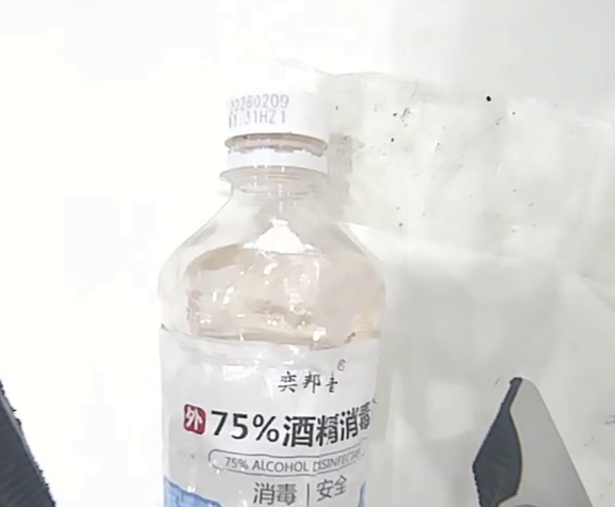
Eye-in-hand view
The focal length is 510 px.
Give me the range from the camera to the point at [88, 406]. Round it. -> Somewhere near 8in.
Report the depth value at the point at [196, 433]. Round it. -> It's about 5in away.
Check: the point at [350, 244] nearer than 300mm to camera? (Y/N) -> Y
